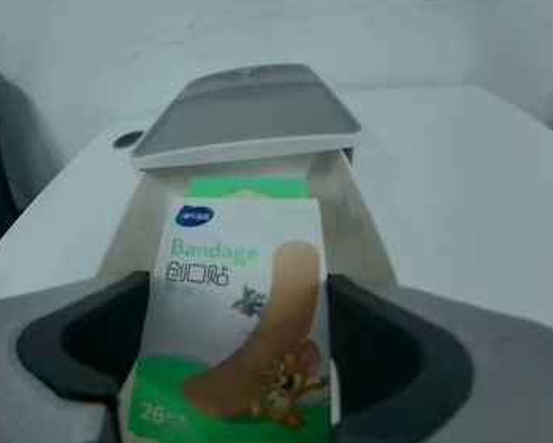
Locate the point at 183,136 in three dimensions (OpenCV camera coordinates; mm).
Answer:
(-81, -72, 188)

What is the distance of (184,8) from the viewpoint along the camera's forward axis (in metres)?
0.30

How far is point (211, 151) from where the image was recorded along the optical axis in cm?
17.2

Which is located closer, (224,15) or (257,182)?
(257,182)

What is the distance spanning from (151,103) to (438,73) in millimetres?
674

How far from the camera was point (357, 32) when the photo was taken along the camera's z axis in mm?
370

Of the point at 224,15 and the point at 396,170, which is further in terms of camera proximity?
the point at 224,15

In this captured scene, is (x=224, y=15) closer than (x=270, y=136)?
No

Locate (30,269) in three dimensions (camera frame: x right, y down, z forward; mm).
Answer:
(-268, 76, 195)

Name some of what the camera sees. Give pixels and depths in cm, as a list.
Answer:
- small bandage package (235,290): 10.6 cm

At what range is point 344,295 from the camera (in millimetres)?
102

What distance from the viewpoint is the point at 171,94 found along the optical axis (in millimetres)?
431

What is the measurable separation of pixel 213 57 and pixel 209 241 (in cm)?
43.9

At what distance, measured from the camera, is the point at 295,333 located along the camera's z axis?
11.0cm

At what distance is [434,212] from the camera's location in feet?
0.76

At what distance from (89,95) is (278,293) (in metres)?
0.61

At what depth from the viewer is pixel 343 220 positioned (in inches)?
7.14

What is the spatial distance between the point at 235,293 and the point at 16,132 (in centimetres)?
86.2
